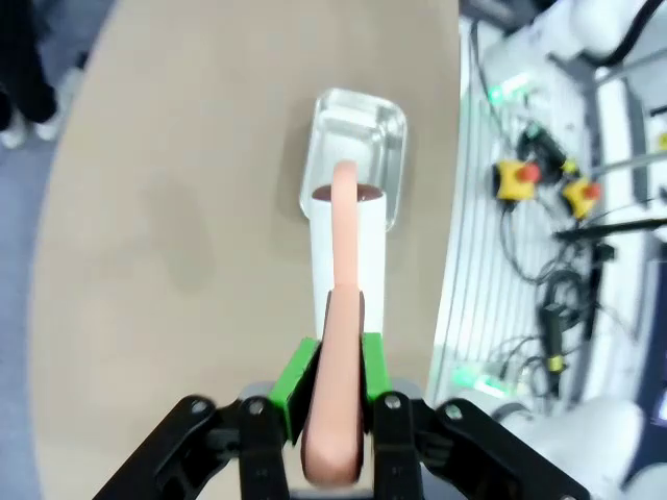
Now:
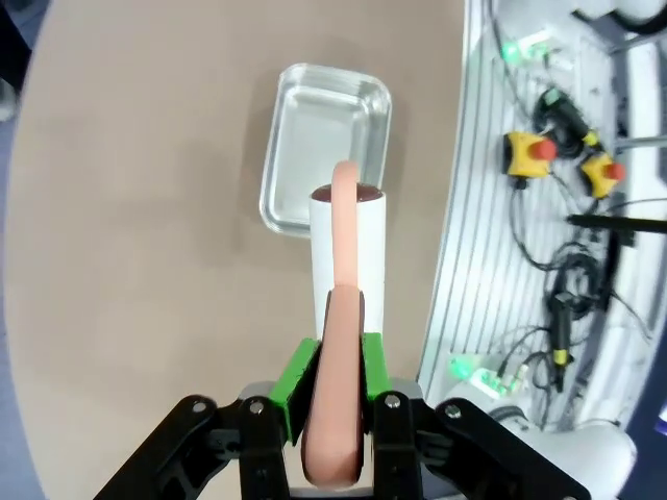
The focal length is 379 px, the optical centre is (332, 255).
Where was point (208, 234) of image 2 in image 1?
[251, 233]
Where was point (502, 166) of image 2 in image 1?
[492, 191]
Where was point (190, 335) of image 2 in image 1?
[228, 326]
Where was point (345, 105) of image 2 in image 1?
[366, 128]
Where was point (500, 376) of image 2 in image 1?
[501, 379]
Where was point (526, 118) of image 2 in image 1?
[511, 150]
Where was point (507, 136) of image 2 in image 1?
[495, 165]
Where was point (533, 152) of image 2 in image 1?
[519, 176]
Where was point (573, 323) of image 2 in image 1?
[564, 333]
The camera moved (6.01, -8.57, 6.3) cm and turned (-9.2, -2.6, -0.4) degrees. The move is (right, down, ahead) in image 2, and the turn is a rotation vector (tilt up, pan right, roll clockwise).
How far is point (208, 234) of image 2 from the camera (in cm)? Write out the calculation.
Match in image 1: (251, 233)
Lens distortion: small
Corrected for the turn = (251, 233) rotated by (9.2, 2.6, 0.4) degrees = (268, 171)
Shift in y = 171 - 234 = -63 px
Pixels from centre = 171 - 255 = -84 px
Depth = (focal length * move down - pixels from centre * move ahead) / shift = (379 * (-8.57) - (-84) * 6.3) / (-63) = (-3248.03 - (-529.2)) / (-63) = -2718.83 / (-63) = 43.2 cm
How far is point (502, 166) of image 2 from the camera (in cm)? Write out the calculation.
Match in image 1: (492, 191)
Lens distortion: too large to triangulate
Depth ~ 66.0 cm
